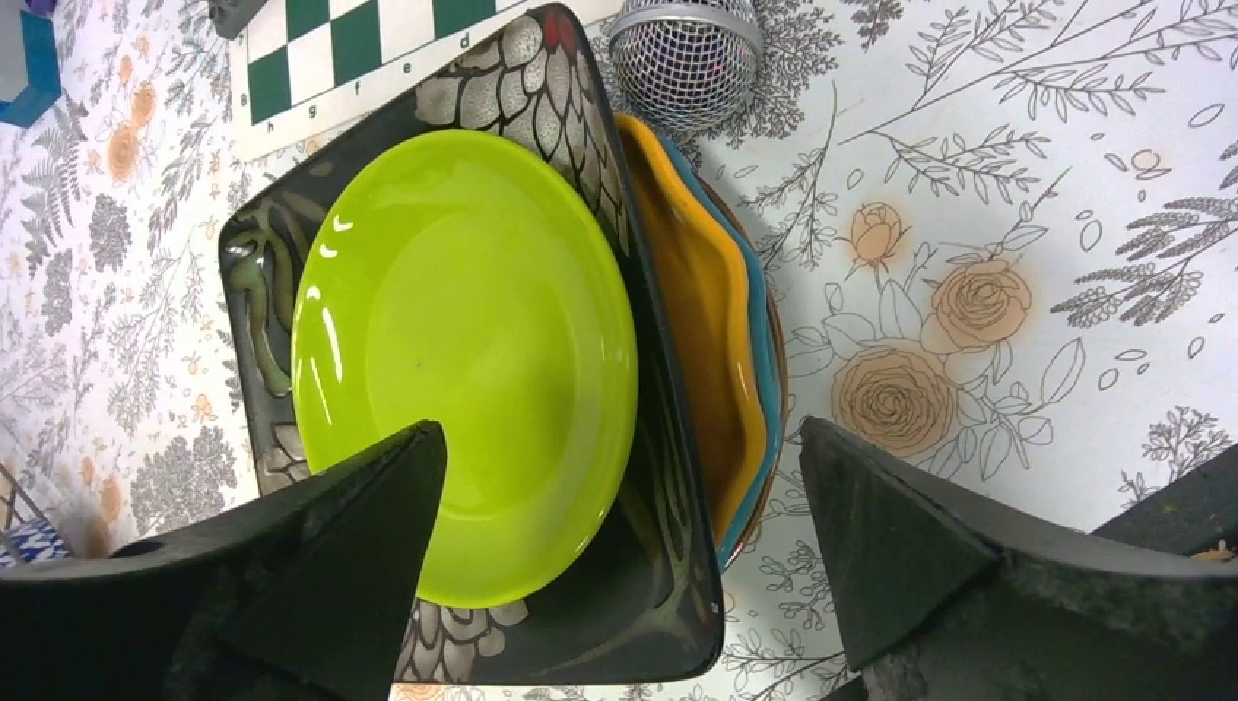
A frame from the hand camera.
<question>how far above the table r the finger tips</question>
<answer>0.094 metres</answer>
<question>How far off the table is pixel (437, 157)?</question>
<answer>0.083 metres</answer>
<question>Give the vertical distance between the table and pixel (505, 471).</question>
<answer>0.070 metres</answer>
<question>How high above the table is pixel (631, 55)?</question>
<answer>0.046 metres</answer>
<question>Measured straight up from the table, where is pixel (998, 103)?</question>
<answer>0.000 metres</answer>
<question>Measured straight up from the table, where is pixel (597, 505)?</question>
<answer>0.080 metres</answer>
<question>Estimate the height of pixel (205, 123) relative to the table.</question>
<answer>0.000 metres</answer>
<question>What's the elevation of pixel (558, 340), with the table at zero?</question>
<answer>0.073 metres</answer>
